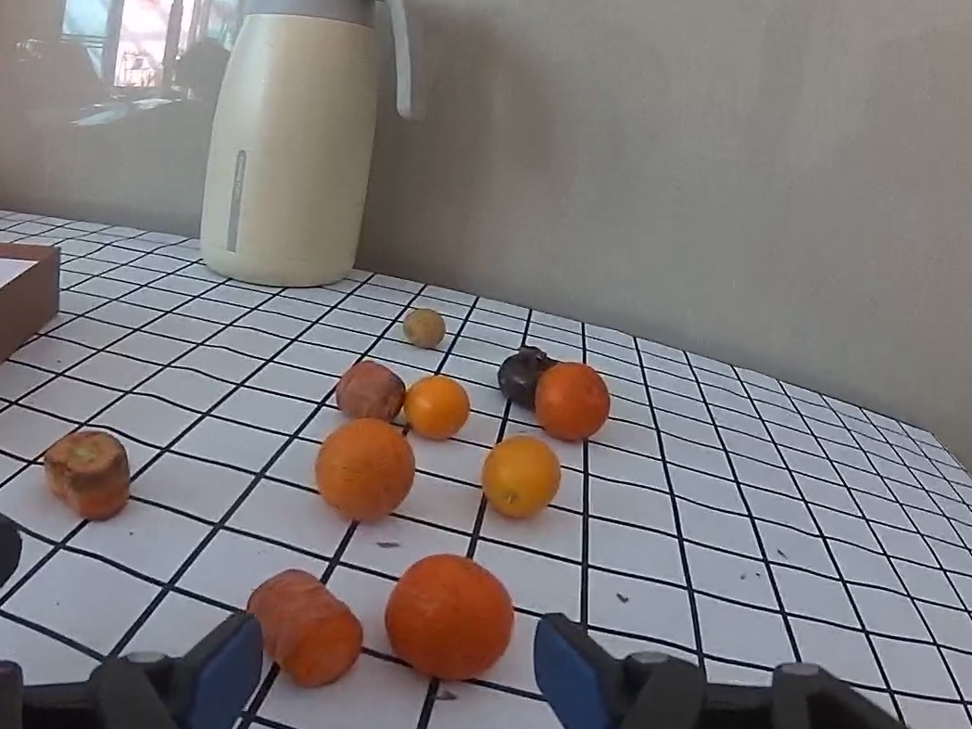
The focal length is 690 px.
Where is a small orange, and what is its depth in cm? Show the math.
Location: (519, 476)
Edges: (491, 505), (549, 447)
Span in pixels = √((549 - 491)² + (505 - 447)²) = 82 px
Actual span ≈ 3.6 cm
Distance from the camera = focal length · actual span / span in pixels = 690 · 3.6 / 82 = 30.3 cm
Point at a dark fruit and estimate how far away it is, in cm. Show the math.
Location: (519, 376)
Edges: (509, 400), (537, 348)
Span in pixels = √((537 - 509)² + (400 - 348)²) = 59 px
Actual span ≈ 3.5 cm
Distance from the camera = focal length · actual span / span in pixels = 690 · 3.5 / 59 = 40.9 cm
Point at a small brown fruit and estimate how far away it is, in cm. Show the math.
Location: (370, 392)
Edges: (338, 381), (403, 403)
Span in pixels = √((403 - 338)² + (403 - 381)²) = 69 px
Actual span ≈ 3.5 cm
Distance from the camera = focal length · actual span / span in pixels = 690 · 3.5 / 69 = 35.0 cm
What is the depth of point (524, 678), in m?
0.221
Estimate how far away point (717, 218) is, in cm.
55.4
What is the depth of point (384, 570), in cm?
25.9
